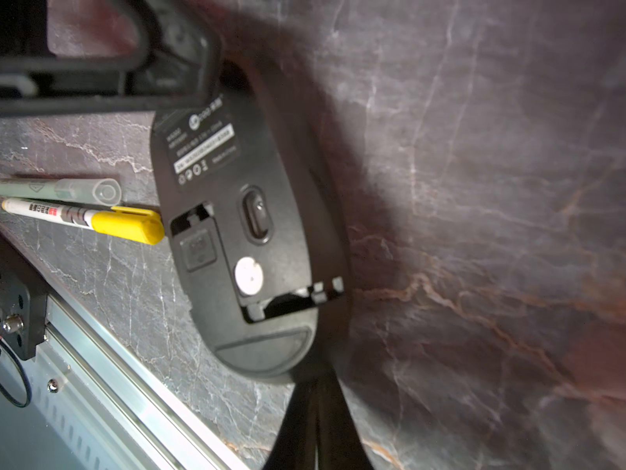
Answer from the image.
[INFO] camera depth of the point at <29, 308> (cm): 18.6
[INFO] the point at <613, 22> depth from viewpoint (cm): 6.1
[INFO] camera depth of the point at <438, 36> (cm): 7.4
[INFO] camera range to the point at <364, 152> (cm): 8.8
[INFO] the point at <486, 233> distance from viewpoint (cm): 7.9
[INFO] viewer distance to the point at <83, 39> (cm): 13.2
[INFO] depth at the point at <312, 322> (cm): 6.9
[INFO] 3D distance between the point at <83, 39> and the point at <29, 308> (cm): 17.2
